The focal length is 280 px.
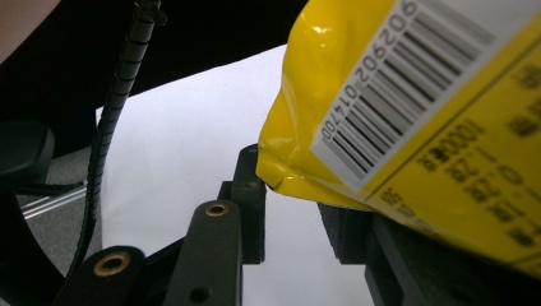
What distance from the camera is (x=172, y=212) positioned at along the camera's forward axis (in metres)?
0.254

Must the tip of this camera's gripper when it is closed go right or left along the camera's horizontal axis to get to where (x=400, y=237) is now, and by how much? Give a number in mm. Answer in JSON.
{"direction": "right", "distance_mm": 21}

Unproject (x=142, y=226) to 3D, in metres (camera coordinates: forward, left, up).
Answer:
(0.248, 0.114, -0.066)

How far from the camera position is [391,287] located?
2.72 inches

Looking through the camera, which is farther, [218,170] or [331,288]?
[218,170]

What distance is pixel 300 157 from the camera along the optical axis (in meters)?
0.070

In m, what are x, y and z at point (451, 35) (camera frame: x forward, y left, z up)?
(0.041, -0.027, 0.017)

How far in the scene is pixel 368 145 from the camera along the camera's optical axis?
0.057m

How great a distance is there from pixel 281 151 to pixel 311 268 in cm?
15.7

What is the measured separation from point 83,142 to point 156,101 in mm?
976

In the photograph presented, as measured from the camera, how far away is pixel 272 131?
78 mm

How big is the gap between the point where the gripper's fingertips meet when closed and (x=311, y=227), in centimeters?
12.8

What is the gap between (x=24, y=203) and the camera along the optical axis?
3.767 feet

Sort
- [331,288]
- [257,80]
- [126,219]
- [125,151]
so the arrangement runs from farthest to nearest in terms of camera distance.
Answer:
[257,80] > [125,151] > [126,219] > [331,288]

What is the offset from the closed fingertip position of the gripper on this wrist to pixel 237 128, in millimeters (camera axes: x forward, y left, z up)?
(206, 45, 35)

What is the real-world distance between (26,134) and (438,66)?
323 mm

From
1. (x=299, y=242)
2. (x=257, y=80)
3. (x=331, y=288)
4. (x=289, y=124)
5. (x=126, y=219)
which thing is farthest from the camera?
(x=257, y=80)

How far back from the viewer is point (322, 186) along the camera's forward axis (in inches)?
2.85

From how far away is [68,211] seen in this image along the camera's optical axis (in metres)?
1.102

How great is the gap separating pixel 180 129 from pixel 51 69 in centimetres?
85.8

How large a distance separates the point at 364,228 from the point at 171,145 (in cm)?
27.2

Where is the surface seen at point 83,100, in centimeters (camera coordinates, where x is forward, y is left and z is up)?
(99.4, 67.3, 19.0)

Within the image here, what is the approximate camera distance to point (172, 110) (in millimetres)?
355

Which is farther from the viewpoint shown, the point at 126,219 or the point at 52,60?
the point at 52,60

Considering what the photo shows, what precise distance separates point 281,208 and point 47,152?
0.214m

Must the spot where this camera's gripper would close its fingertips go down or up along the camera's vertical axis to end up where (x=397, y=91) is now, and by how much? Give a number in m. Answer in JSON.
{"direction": "up", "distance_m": 0.017}

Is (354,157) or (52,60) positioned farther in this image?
(52,60)
